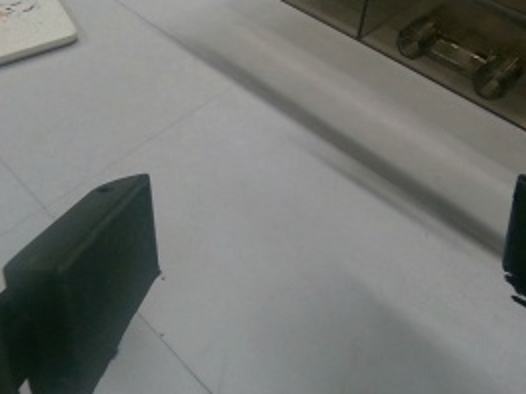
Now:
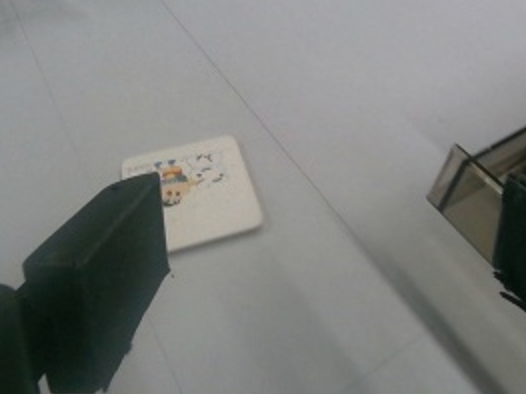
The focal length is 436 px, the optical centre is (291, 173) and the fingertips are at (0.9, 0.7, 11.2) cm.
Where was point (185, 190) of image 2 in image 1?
out of view
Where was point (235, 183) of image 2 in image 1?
[46, 9]
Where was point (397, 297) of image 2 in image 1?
[209, 68]
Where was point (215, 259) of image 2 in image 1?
[31, 68]
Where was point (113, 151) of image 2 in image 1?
out of view
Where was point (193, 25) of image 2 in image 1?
out of view
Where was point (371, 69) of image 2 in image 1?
out of view
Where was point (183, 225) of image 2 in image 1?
out of view
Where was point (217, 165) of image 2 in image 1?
[27, 0]
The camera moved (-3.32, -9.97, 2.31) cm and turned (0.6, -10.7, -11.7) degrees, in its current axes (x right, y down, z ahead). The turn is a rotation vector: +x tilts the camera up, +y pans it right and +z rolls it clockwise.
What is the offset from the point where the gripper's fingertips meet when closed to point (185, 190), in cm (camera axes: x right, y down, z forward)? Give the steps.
Same point in image 1: out of view, so can't triangulate
Depth ≈ 19.8 cm
Right of the camera = (x − centre x) × depth ÷ focal length = (185 − 291) × 19.8 ÷ 436 = -4.8 cm
Down from the camera = (y − centre y) × depth ÷ focal length = (190 − 173) × 19.8 ÷ 436 = 0.8 cm
Offset = (right, down, depth) − fingertips = (-4.8, 0.8, 19.8) − (0.9, 0.7, 11.2) = (-5.7, 0.1, 8.6) cm
Between the fingers? no
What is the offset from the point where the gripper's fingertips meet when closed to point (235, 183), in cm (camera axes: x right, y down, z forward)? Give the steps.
Same point in image 1: (46, 9)
Lens distortion: small
Without the rotation = (46, 9) rotated by (-0.6, 10.7, 11.7) degrees = (178, -9)
Shift in y = -9 − 183 = -192 px
Pixels from centre = -9 − 173 = -182 px
Depth = (focal length × move down − pixels from centre × move ahead) ÷ shift = (436 × (-9.97) − (-182) × 2.31) ÷ (-192) = (-4346.92 − (-420.42)) ÷ (-192) = -3926.5 ÷ (-192) = 20.5 cm
Right of the camera = (x − centre x) × depth ÷ focal length = (235 − 291) × 20.5 ÷ 436 = -2.6 cm
Down from the camera = (y − centre y) × depth ÷ focal length = (183 − 173) × 20.5 ÷ 436 = 0.5 cm
Offset = (right, down, depth) − fingertips = (-2.6, 0.5, 20.5) − (0.9, 0.7, 11.2) = (-3.5, -0.2, 9.3) cm
Between the fingers? no
